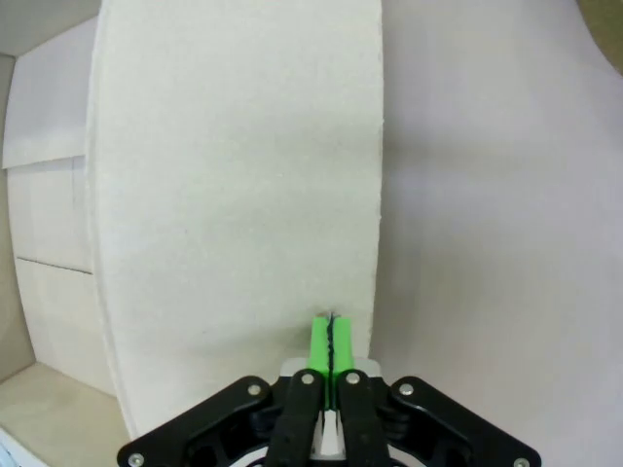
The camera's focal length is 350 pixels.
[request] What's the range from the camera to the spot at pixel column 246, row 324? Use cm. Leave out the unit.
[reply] 13.4
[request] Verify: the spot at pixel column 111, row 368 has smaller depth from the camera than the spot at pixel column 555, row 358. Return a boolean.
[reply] True
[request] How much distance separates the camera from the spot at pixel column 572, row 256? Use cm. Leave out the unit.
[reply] 17.4
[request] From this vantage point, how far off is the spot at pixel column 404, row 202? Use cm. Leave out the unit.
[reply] 19.1
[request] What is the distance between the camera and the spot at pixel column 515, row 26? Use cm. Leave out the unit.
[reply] 15.6
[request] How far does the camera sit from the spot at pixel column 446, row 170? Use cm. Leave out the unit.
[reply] 18.3
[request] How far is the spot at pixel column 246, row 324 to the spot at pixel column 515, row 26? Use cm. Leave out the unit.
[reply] 22.3
